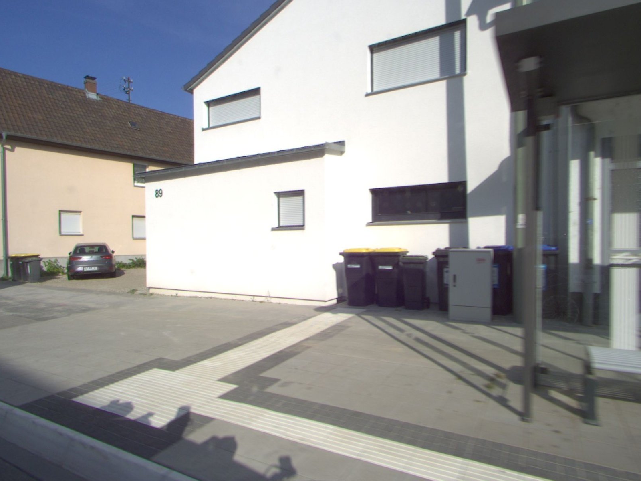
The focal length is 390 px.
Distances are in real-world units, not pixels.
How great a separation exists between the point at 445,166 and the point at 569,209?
6.97ft

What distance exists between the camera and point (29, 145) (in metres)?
17.6

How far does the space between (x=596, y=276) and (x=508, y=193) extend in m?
2.03

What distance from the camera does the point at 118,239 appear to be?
20.7 m

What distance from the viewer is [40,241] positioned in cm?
1790

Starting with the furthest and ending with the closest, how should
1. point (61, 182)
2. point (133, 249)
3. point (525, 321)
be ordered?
1. point (133, 249)
2. point (61, 182)
3. point (525, 321)

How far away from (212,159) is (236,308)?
4352mm

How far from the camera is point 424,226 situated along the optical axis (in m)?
7.63

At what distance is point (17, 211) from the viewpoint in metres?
17.2

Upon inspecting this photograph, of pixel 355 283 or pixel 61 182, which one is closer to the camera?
pixel 355 283

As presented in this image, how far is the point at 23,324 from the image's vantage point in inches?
289

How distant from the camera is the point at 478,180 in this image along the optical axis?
281 inches

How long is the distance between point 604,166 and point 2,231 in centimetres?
2100

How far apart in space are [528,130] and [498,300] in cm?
402

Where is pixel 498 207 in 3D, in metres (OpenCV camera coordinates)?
(3.14, -0.55, 6.98)

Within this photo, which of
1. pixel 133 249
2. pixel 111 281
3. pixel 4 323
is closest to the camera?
pixel 4 323

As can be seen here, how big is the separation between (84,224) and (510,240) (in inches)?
772

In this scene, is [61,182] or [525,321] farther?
[61,182]

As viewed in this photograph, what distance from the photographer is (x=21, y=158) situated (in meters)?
17.4

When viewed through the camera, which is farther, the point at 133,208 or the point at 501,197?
the point at 133,208

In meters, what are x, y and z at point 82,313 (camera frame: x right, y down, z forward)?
(-4.95, 1.47, 8.08)

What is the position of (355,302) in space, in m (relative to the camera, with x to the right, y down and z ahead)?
(0.67, 1.15, 7.49)

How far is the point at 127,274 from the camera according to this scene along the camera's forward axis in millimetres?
17050
